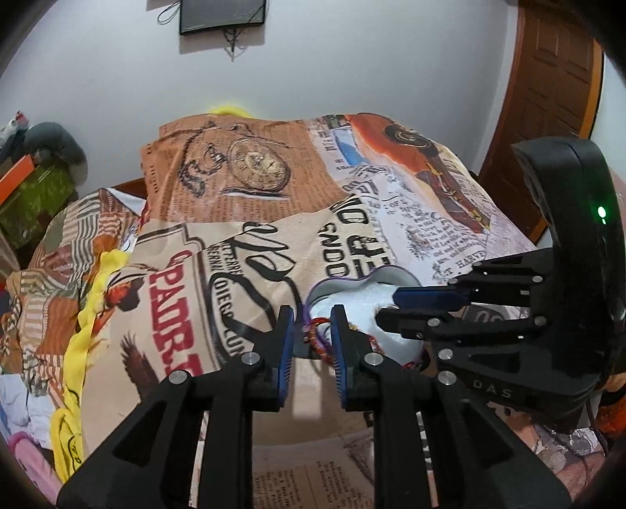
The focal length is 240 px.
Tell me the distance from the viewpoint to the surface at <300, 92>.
I'd estimate 106.4 cm.

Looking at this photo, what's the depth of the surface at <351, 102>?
It's 117.1 cm away.

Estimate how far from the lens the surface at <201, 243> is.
Estimated at 33.3 cm.

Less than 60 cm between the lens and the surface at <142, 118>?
no

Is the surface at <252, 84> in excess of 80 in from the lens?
no

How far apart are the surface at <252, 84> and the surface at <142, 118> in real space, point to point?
Around 60.1 cm, point to point.

